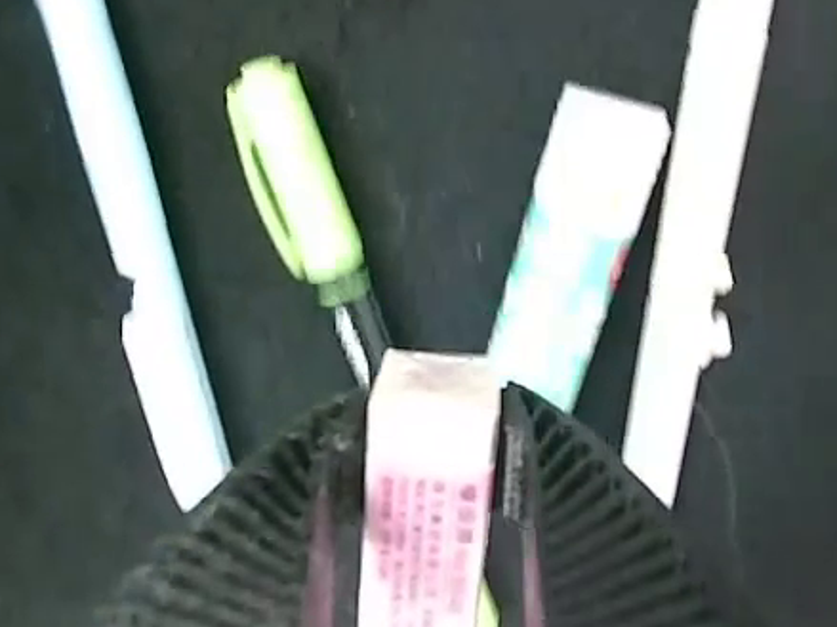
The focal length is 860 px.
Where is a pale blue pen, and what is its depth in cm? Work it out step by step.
Location: (103, 182)
Endpoints: (89, 187), (154, 170)
Size in the image = √((154 - 89)² + (187 - 170)²) = 67 px
Real size ≈ 1.3 cm
Depth = focal length · real size / size in the image = 860 · 1.3 / 67 = 16.7 cm
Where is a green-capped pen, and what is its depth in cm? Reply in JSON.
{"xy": [294, 197], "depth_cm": 16.7}
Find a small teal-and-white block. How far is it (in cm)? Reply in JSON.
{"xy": [574, 241], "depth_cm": 17.0}
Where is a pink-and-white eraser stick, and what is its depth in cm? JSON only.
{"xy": [420, 622], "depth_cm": 12.9}
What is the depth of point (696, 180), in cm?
17.4
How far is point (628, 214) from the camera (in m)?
0.170
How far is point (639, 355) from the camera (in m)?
0.190
